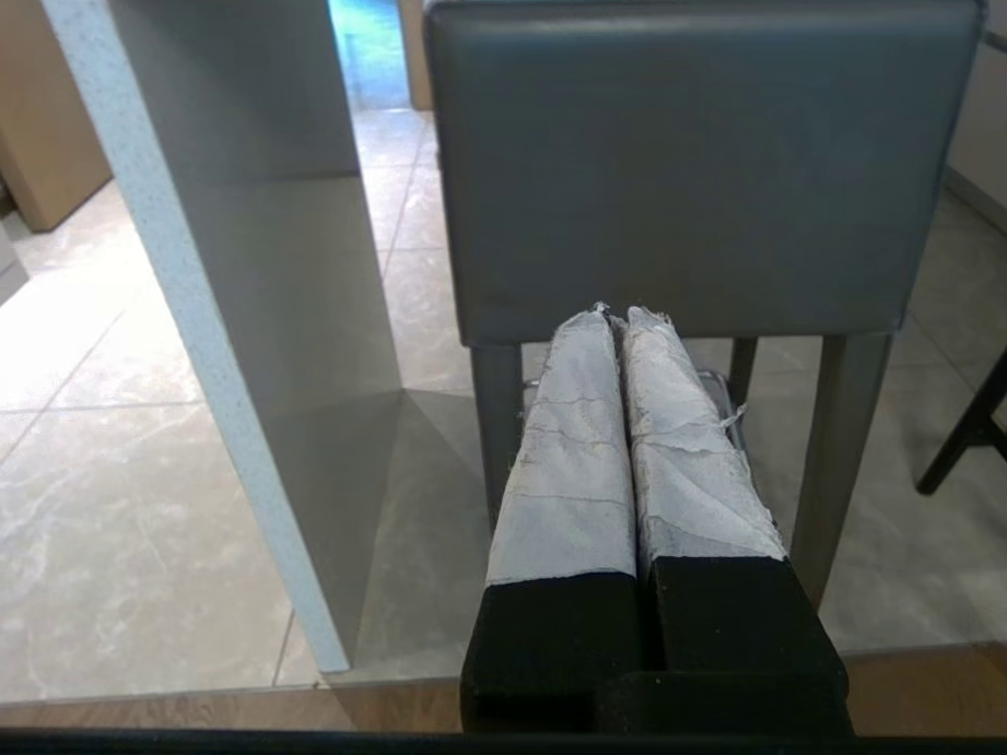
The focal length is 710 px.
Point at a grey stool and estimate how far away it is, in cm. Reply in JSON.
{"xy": [692, 141], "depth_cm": 51.9}
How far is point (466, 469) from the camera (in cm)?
125.4
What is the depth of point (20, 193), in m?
1.980
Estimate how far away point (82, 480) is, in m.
1.248
